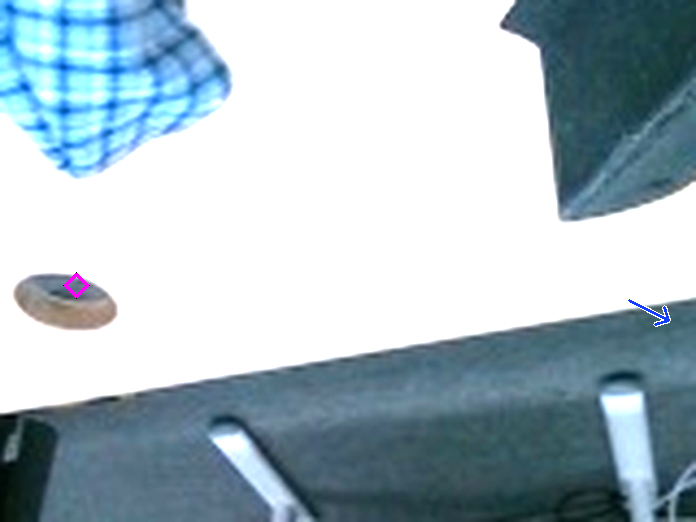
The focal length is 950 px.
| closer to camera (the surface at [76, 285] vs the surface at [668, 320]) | the surface at [76, 285] |
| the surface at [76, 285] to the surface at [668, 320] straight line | 1.3 meters |
